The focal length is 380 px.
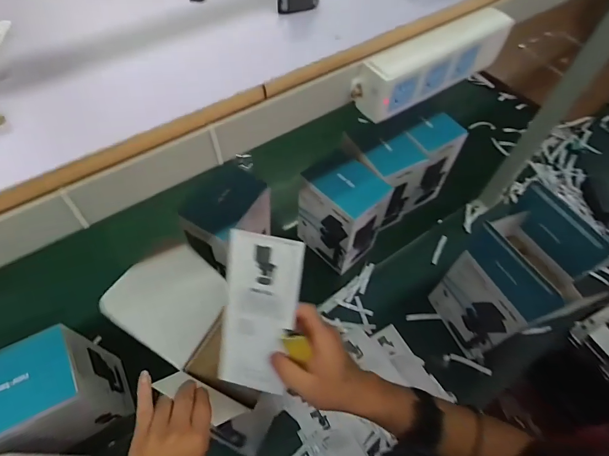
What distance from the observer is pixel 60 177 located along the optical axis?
0.240 meters

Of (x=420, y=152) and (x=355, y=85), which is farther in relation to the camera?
(x=420, y=152)

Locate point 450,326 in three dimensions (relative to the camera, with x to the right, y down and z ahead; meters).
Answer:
(0.308, 0.209, 0.792)

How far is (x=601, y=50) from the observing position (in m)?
0.595

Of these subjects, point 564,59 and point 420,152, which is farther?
point 564,59

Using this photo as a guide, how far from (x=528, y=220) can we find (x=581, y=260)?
9.7 centimetres

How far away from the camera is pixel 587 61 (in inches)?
24.79

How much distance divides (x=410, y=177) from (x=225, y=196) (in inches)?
15.49

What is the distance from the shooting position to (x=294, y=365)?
397mm

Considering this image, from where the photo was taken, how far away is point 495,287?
61.6 cm

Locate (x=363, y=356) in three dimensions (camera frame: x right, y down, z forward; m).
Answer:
(0.117, 0.254, 0.744)

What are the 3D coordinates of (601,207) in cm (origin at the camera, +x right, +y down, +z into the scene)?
(76.3, -5.3, 96.5)

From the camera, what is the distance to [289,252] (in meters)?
0.376

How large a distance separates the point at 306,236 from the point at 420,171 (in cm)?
29.5

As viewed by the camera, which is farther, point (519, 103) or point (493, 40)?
point (519, 103)

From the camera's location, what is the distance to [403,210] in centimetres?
92.8

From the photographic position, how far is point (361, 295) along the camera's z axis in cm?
85.1

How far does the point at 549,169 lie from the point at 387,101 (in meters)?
0.947

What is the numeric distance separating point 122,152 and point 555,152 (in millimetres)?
1217

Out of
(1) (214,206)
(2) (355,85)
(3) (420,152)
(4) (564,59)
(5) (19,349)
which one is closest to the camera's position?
(2) (355,85)

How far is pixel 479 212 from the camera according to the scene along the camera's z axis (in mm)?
983

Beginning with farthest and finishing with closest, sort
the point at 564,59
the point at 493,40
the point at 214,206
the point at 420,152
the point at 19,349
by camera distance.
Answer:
the point at 564,59 > the point at 420,152 > the point at 214,206 > the point at 19,349 > the point at 493,40

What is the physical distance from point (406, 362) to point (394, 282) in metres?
0.177
